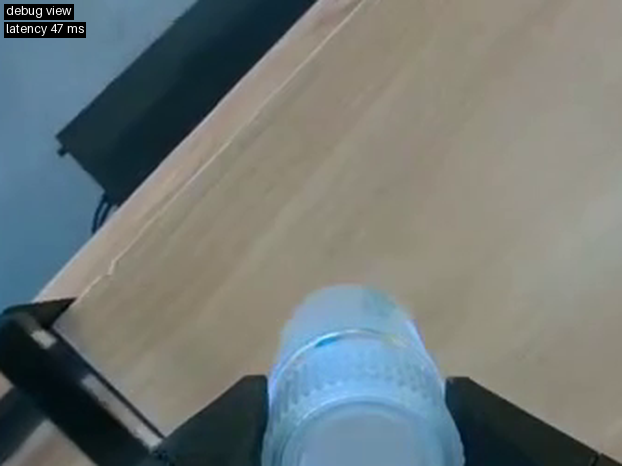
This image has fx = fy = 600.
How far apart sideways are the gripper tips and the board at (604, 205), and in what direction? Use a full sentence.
Centering the tool tip on the board at (604, 205) calls for a sideways translation of 6.5 cm right.
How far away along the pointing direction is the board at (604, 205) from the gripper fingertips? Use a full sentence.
The gripper's remaining advance to be level with the board at (604, 205) is 5.7 cm.
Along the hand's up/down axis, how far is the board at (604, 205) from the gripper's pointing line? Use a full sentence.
Aligning the fingers with the board at (604, 205), as seen in the wrist camera, takes a vertical move of 2.6 cm up.
